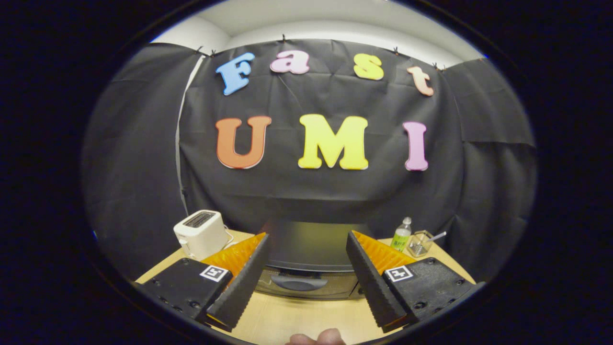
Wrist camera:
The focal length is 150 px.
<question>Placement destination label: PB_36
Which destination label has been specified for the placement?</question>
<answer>The specified destination label is PB_36.</answer>
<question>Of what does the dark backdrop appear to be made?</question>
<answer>The dark backdrop appears to be made of fabric.</answer>
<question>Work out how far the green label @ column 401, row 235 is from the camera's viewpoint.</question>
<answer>43.2 cm</answer>
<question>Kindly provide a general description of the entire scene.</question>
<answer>A wide, circular fisheye view shows two dark gripper jaws with orange inner parts reaching over a table. Several objects rest beyond them, and colourful letters are mounted on the hanging material behind. Part of a person's hand is visible at the lower edge.</answer>
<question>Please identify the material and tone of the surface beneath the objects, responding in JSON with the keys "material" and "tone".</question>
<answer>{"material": "wood or wood-effect", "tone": "light"}</answer>
